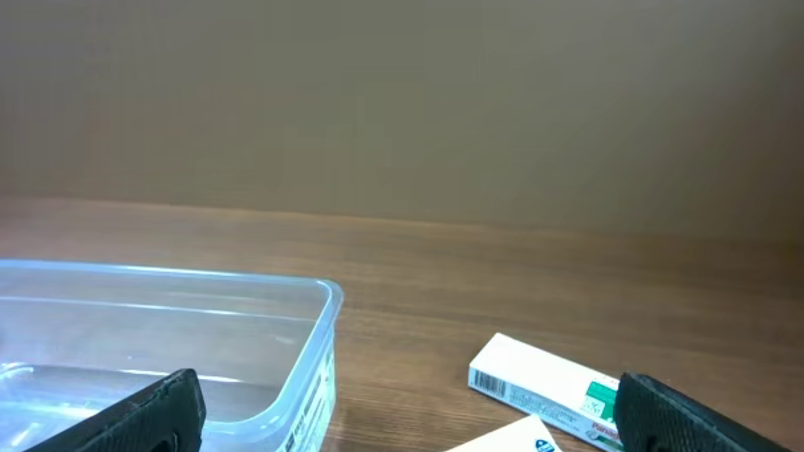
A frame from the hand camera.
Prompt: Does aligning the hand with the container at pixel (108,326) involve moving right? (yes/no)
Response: no

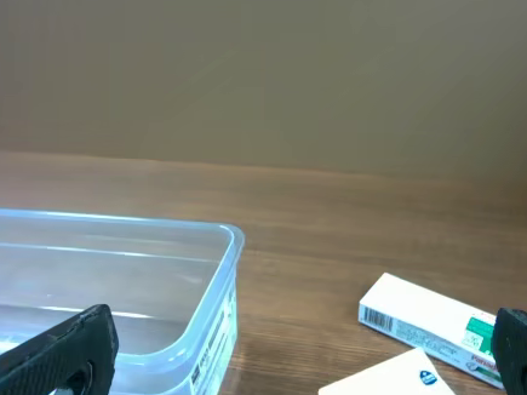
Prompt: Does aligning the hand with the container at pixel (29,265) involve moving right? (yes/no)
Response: no

